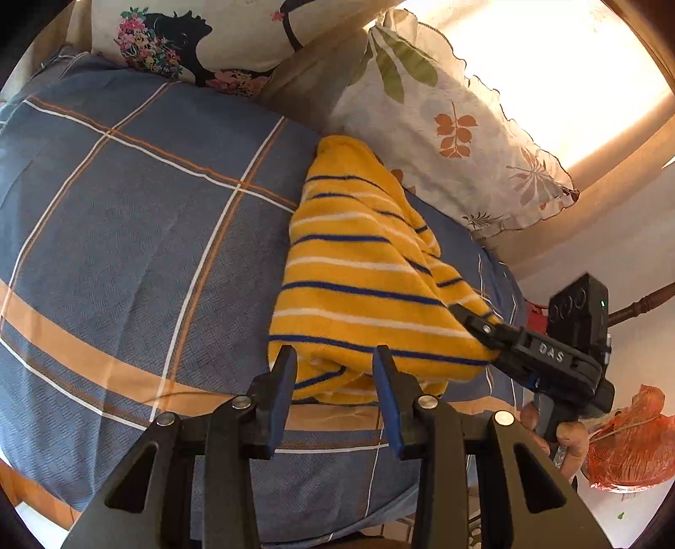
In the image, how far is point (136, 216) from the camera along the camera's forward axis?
0.17 m

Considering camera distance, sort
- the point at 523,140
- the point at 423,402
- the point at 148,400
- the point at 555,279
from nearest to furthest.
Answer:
the point at 423,402, the point at 148,400, the point at 523,140, the point at 555,279

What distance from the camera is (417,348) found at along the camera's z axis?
0.17m

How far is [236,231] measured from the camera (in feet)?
0.74

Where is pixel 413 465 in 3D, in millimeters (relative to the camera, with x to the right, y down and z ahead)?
(92, 222, 242)

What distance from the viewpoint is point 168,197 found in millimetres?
196

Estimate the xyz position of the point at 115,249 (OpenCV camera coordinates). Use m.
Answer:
(-0.186, -0.026, 0.156)

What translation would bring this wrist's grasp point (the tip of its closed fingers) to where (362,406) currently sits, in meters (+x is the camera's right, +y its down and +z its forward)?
(0.026, 0.091, 0.106)

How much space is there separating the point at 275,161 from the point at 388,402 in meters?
0.29

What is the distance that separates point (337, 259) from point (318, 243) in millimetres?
22

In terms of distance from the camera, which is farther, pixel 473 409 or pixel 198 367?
pixel 473 409

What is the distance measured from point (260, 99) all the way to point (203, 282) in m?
0.34

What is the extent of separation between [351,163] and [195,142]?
0.598ft

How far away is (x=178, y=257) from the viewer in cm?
18.8

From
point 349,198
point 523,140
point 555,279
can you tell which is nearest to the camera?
point 349,198

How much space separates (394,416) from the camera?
0.244ft

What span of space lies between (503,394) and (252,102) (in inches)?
26.61

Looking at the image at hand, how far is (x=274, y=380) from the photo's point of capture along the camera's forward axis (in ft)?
0.29

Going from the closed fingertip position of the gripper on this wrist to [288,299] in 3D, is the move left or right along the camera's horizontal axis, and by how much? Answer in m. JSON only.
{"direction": "left", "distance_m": 0.034}

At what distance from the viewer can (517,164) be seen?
0.32 meters

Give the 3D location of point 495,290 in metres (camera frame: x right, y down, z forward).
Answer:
(0.350, 0.020, 0.492)

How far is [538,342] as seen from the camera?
127mm

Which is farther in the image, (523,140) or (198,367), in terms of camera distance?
(523,140)

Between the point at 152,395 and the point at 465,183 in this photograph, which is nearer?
the point at 152,395

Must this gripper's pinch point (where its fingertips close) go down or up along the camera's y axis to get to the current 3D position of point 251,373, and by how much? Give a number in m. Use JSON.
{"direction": "down", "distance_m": 0.041}

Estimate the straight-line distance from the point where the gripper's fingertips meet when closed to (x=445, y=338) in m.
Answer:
0.09

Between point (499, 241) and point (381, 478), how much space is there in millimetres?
594
